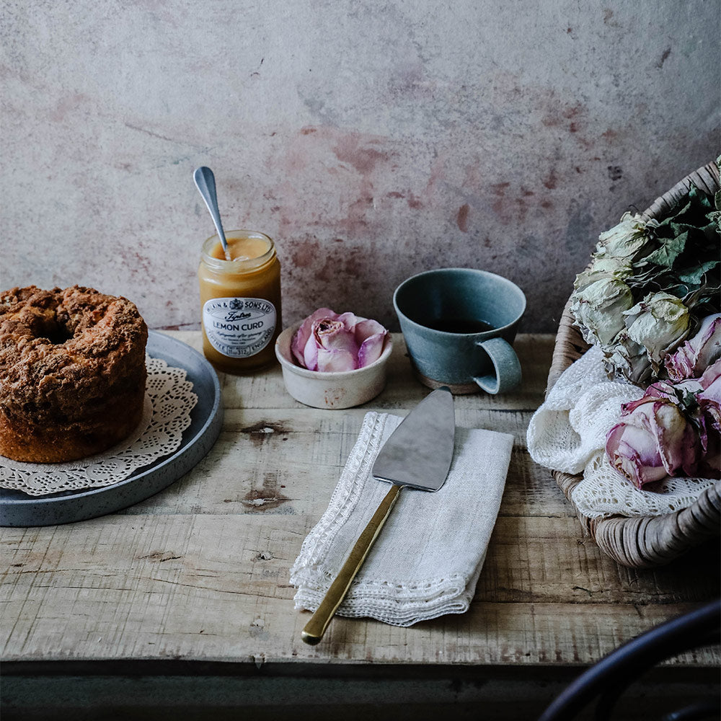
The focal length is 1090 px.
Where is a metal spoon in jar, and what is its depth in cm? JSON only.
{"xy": [211, 201], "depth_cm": 86.6}
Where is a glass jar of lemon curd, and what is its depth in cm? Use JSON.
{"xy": [239, 301], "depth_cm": 85.7}
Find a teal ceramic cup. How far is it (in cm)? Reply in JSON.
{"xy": [461, 329], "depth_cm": 88.6}
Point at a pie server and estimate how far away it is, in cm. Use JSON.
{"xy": [400, 471], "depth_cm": 77.7}
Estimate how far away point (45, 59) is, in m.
0.854
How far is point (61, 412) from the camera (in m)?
0.770
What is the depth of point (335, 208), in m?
0.914
